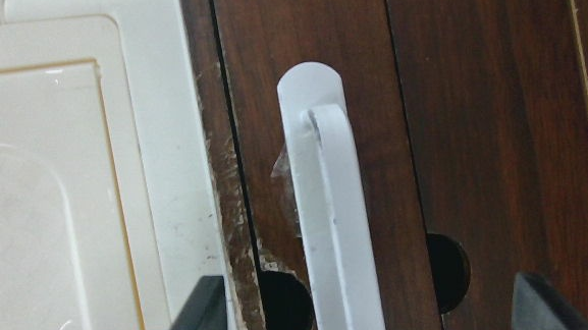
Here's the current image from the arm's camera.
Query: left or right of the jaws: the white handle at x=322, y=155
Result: left
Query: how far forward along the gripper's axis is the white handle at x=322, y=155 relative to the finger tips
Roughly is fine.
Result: 3 centimetres
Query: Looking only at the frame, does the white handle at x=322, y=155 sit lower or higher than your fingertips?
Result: higher
